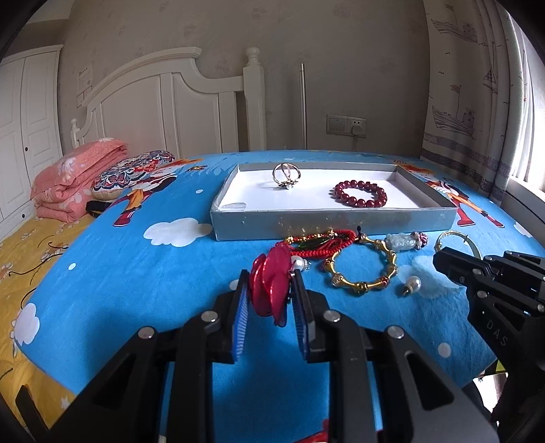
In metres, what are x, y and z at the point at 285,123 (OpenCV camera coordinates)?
(0.055, -0.426, 0.857)

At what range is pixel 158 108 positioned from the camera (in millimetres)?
853

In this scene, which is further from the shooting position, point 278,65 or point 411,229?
point 278,65

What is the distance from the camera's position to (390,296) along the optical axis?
0.137 metres

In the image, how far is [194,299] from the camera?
14.5 cm

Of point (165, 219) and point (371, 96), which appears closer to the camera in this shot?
point (165, 219)

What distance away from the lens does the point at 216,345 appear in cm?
6.2

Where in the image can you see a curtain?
(477, 101)

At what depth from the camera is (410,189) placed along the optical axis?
0.975 ft

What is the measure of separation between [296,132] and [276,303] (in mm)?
889

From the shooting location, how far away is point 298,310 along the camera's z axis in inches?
3.21

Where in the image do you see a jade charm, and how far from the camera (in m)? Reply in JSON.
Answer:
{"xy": [404, 242], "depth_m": 0.176}

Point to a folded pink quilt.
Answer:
(72, 177)

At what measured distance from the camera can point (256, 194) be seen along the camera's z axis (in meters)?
0.300

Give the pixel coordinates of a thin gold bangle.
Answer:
(455,235)

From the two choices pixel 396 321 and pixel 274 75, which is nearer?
pixel 396 321

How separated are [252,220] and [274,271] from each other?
99mm

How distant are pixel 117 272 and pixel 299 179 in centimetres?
28.5

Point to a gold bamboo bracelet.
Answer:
[361, 266]

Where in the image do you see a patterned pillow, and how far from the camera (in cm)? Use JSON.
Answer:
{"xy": [131, 170], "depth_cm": 60.0}

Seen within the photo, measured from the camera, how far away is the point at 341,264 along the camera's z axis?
174mm

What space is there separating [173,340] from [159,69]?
1.174 m

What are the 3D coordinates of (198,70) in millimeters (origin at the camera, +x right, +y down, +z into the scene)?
(-347, -718, 774)
